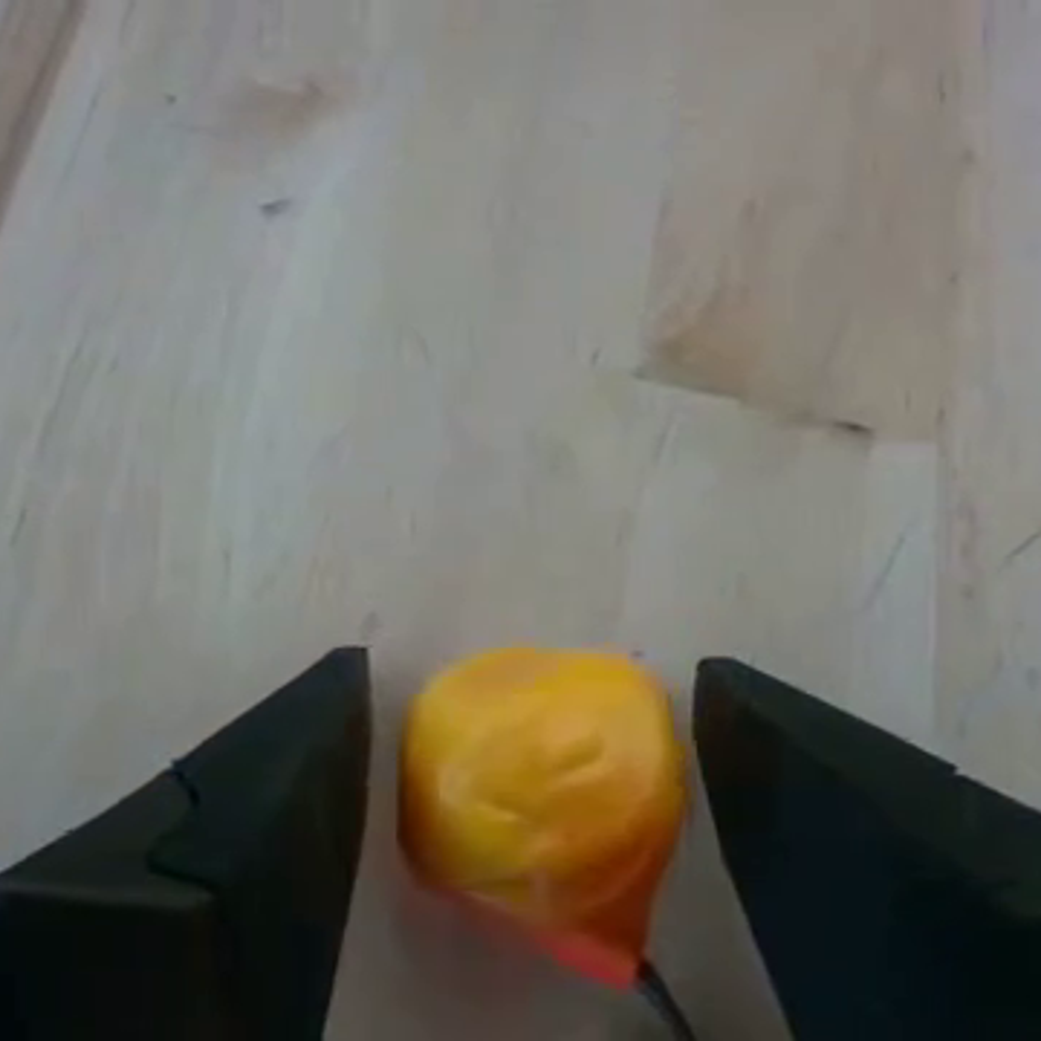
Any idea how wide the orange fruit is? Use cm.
2.8 cm

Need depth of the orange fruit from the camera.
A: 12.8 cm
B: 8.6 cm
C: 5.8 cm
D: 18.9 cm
B: 8.6 cm

